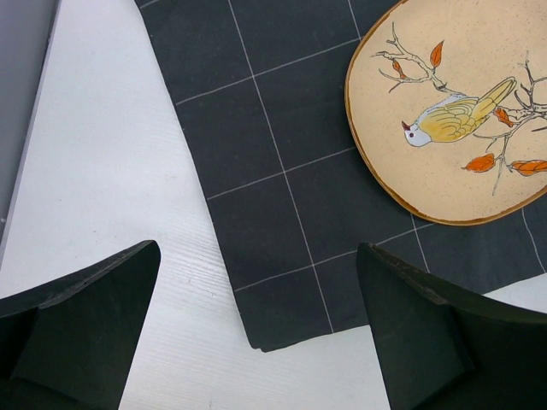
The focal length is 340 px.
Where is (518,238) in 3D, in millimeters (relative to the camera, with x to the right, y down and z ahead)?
(222, 25, 294)

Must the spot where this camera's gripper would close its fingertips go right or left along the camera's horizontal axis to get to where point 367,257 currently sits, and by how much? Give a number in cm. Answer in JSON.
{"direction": "right", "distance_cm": 4.5}

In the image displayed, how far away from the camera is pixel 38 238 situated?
0.310 m

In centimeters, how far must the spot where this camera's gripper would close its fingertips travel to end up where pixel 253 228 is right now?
15.1

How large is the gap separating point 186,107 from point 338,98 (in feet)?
0.440

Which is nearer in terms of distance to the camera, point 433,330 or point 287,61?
point 433,330

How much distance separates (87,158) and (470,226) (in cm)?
35.1

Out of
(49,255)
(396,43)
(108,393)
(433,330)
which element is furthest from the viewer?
(49,255)

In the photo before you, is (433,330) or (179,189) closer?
(433,330)

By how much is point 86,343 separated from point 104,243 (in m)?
0.240

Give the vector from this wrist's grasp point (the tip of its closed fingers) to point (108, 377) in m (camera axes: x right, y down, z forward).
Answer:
(-0.045, 0.035, -0.046)

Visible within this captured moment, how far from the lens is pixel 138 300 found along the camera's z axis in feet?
0.416

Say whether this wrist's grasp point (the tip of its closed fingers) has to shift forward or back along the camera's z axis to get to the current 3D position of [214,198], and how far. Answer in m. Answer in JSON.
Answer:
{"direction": "forward", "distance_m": 0.150}

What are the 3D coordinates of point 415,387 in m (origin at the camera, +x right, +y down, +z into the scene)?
(0.040, 0.049, 0.091)

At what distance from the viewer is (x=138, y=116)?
0.298m

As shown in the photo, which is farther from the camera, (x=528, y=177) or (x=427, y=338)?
(x=528, y=177)

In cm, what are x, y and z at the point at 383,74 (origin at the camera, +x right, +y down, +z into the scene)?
(9.6, -11.5, 28.0)

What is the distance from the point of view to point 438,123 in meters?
0.285

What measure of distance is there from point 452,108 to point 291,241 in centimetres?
18.0

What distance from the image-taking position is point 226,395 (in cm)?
31.7

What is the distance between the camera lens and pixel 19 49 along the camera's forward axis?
1.014ft

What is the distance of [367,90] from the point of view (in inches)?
10.99

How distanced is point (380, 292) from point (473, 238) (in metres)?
0.227

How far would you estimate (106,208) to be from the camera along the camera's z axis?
12.03 inches

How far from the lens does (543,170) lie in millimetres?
277

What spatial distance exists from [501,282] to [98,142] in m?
0.386

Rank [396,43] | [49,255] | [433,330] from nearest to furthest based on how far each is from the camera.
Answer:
1. [433,330]
2. [396,43]
3. [49,255]
